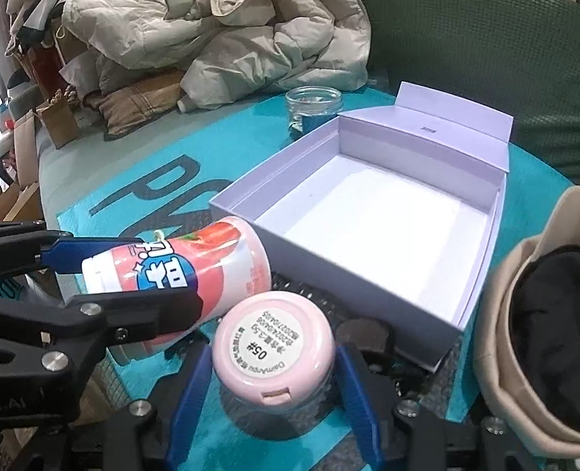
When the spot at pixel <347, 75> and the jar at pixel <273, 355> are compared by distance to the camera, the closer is the jar at pixel <273, 355>.
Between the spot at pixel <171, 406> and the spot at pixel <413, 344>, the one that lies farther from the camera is the spot at pixel <413, 344>.
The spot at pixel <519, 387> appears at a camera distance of 14 centimeters.
